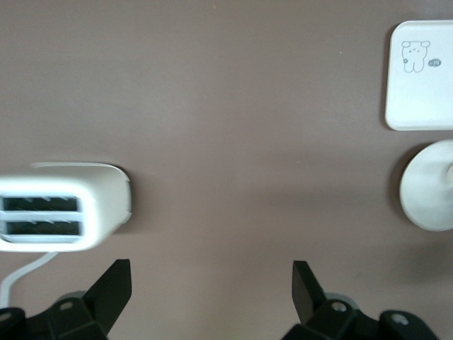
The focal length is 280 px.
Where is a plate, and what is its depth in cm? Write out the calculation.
Location: (427, 188)
Endpoints: (426, 146), (426, 229)
Span in pixels = 229 − 146 = 83 px
Physical span ≈ 19.1 cm
Depth = focal length × physical span ÷ span in pixels = 280 × 19.1 ÷ 83 = 64.4 cm
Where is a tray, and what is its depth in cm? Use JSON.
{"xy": [422, 78], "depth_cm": 58.1}
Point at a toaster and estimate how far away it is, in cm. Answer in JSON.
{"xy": [64, 215], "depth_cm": 49.0}
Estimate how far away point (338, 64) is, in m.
0.575
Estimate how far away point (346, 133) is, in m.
0.600
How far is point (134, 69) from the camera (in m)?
0.566
